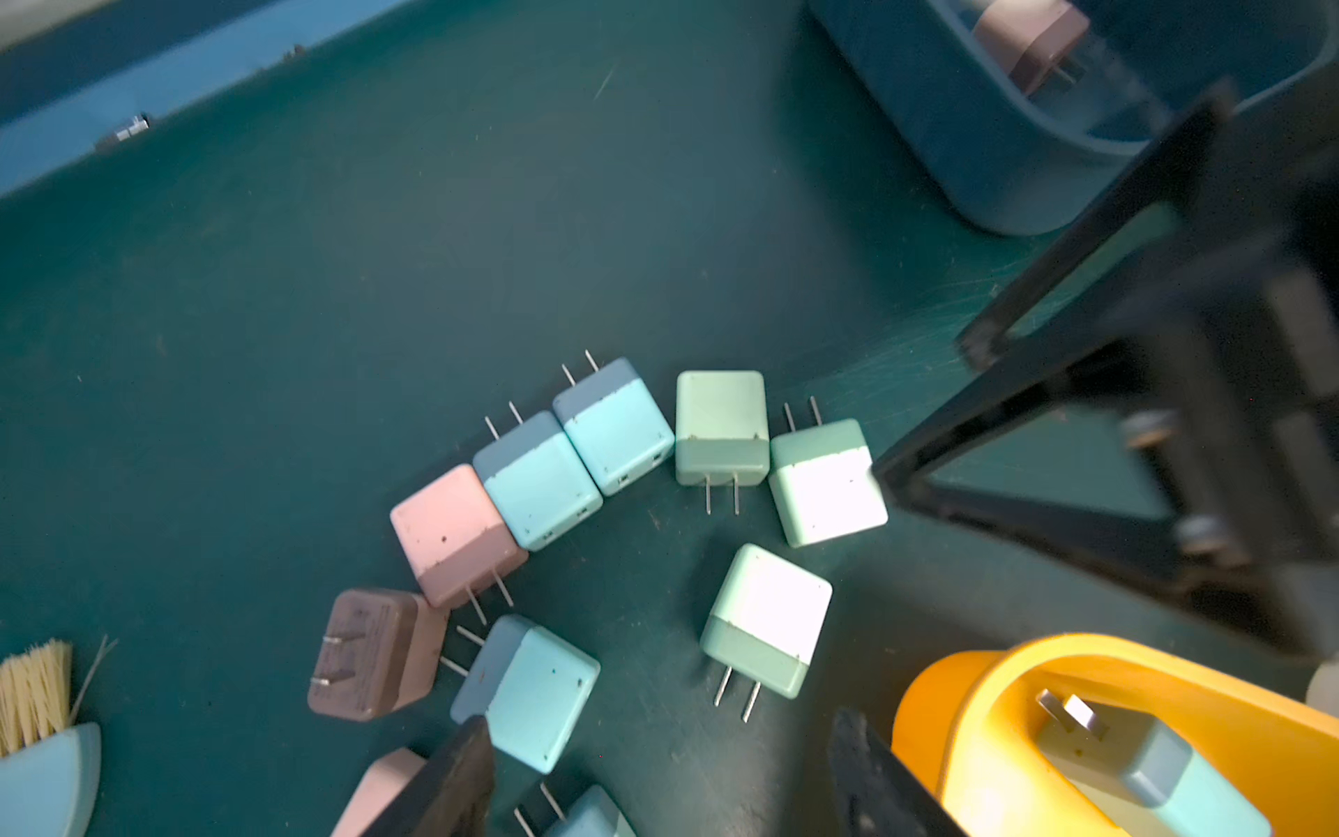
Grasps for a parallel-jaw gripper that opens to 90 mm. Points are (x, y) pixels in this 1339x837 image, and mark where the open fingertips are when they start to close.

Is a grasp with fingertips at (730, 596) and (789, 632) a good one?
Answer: No

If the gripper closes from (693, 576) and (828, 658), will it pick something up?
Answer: Yes

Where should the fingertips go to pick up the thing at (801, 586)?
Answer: [[693, 578], [828, 651]]

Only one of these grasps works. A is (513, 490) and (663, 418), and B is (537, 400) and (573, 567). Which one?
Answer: B

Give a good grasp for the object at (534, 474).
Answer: [[569, 377], [616, 535]]

